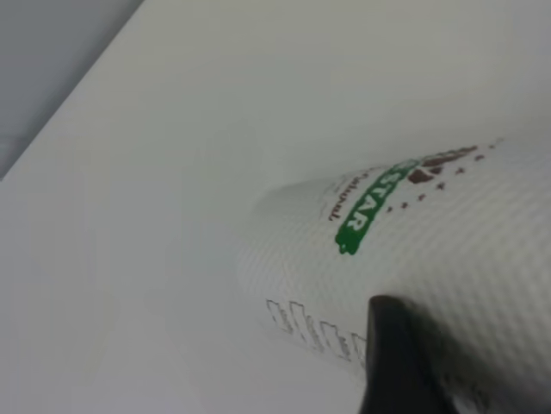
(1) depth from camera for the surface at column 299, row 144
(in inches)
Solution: 9.6
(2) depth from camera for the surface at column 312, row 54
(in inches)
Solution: 9.5
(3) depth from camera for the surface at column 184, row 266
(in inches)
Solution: 11.3
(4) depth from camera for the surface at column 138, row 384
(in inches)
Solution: 11.9
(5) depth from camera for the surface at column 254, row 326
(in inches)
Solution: 9.9
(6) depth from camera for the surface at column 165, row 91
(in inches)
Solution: 12.1
